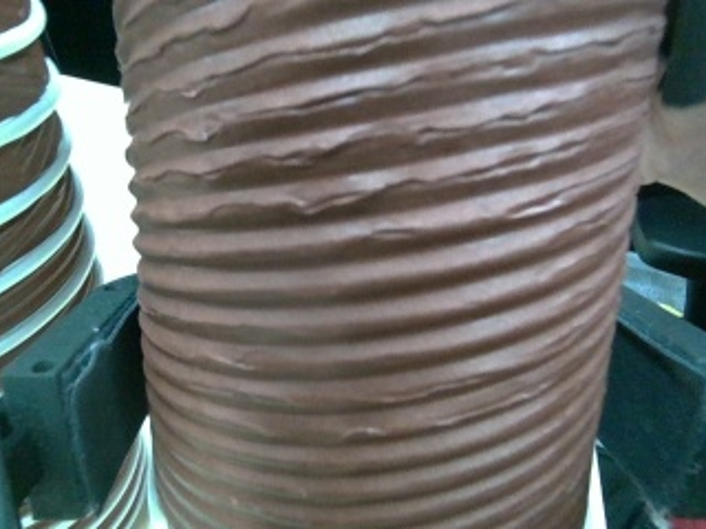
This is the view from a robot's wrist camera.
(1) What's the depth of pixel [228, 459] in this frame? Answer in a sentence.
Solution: I'd estimate 0.061 m.
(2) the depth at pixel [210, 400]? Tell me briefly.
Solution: 0.060 m, roughly.
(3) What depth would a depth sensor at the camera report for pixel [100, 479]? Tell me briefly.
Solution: About 0.066 m.
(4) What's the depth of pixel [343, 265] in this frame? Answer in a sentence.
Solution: That's 0.051 m.
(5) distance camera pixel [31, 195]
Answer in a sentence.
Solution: The camera is 0.093 m from pixel [31, 195].
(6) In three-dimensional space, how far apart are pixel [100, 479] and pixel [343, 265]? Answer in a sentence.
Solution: My estimate is 0.050 m.
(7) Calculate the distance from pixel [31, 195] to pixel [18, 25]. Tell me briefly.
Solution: Close to 0.032 m.
